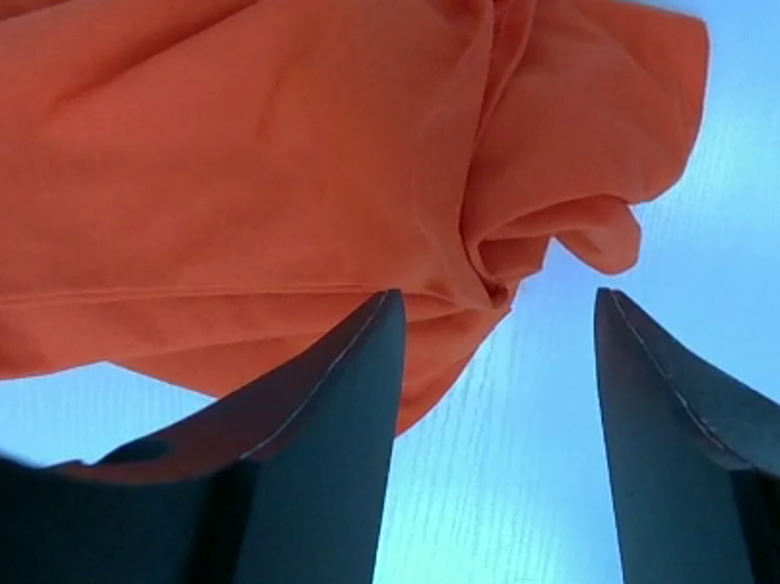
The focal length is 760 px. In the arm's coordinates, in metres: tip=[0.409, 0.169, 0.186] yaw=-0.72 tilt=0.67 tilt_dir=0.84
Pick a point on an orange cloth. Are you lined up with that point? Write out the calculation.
Orange cloth: at (175, 136)
Going straight down, the gripper lands at: (496, 213)
Error right in the picture ~ -0.121 m
Error up in the picture ~ 0.018 m
Picture right, in the arm's axes = (cos(yaw), sin(yaw)) = (cos(-0.72), sin(-0.72)) = (0.752, -0.659)
Picture up, in the arm's axes = (-sin(yaw), cos(yaw)) = (0.659, 0.752)
Move = error right * picture right + error up * picture up = -0.121 * (0.752, -0.659) + 0.018 * (0.659, 0.752) = (-0.079, 0.093) m
New position = tip + move = (0.409, 0.169) + (-0.079, 0.093) = (0.330, 0.262) m
Distance to move = sqrt((-0.079)**2 + 0.093**2) = 0.122 m
Lined up (within 0.02 m)? 0.122 >= 0.02, so no
